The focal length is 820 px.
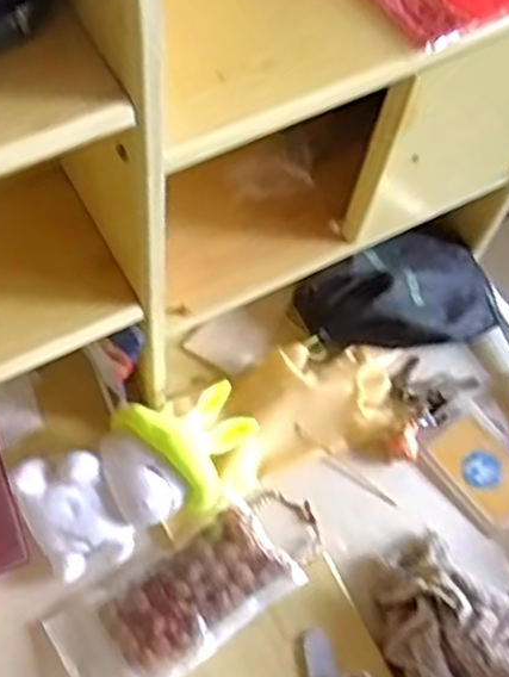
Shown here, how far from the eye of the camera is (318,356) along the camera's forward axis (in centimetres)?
80.4

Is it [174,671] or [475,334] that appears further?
[475,334]

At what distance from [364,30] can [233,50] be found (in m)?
0.086

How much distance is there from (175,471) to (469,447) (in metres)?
0.280

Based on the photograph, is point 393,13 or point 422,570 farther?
point 422,570

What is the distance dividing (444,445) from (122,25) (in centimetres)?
53.1

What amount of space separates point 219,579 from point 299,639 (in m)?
0.076

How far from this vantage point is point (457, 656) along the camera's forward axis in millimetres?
640

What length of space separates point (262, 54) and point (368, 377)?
0.378 m

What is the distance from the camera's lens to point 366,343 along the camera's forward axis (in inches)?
31.86

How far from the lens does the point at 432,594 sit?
26.21 inches

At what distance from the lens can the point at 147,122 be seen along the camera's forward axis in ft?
1.352

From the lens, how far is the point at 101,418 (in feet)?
2.498

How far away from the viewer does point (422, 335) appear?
0.800 m

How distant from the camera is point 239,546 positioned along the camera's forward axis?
2.299ft

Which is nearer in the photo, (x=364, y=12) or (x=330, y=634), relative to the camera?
(x=364, y=12)

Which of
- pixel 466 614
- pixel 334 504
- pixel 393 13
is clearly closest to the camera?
pixel 393 13

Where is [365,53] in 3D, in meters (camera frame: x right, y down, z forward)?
(0.069, -0.178, 0.505)

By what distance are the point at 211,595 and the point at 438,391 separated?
29.2 centimetres

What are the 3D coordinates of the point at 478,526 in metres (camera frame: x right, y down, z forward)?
(0.194, 0.163, 0.769)

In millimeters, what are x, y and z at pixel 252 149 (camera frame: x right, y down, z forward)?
(-2, -155, 660)

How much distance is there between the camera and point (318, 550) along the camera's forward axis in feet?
2.399

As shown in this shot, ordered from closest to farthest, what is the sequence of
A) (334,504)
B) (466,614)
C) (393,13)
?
(393,13)
(466,614)
(334,504)
